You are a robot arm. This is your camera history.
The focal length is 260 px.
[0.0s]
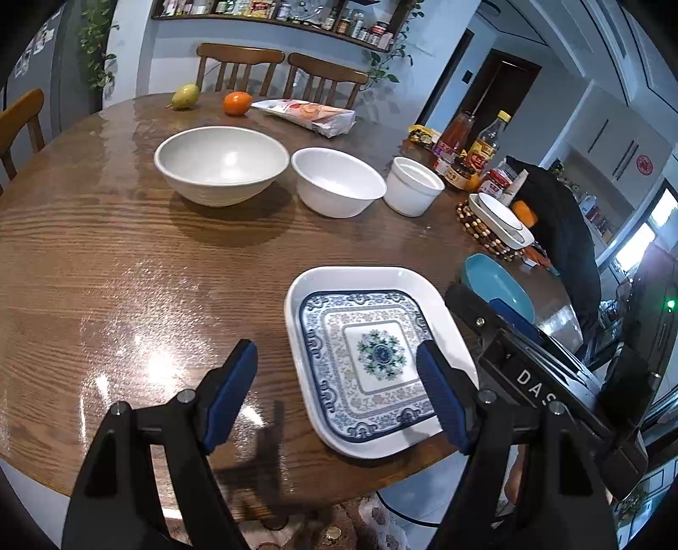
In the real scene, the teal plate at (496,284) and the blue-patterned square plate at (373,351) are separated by 24 cm, point to point.
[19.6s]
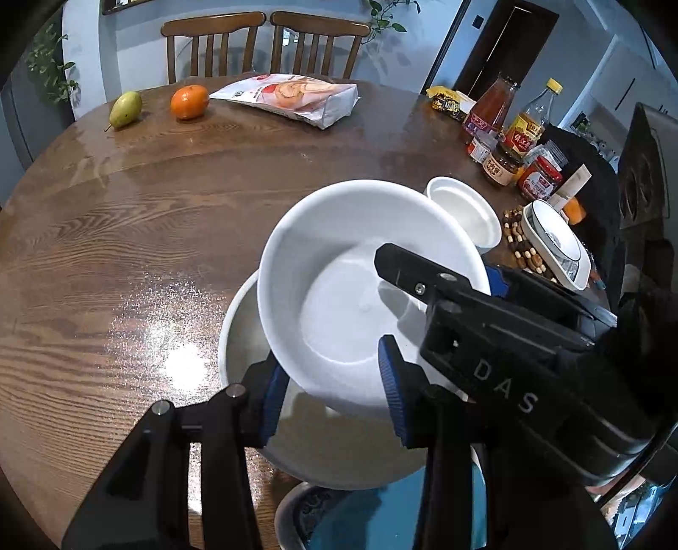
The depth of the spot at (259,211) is 23 cm.
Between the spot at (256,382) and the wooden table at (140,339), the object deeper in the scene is the wooden table at (140,339).
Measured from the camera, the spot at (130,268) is 17 cm away.
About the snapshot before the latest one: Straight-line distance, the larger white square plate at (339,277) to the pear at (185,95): 51 cm.
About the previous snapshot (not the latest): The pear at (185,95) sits 36 cm from the camera.
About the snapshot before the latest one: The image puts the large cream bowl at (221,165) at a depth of 26 cm.
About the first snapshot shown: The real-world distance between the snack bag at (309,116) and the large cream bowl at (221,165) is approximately 26 cm.
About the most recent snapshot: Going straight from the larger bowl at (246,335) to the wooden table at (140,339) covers 10 cm.
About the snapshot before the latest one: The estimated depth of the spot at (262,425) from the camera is 13 cm.
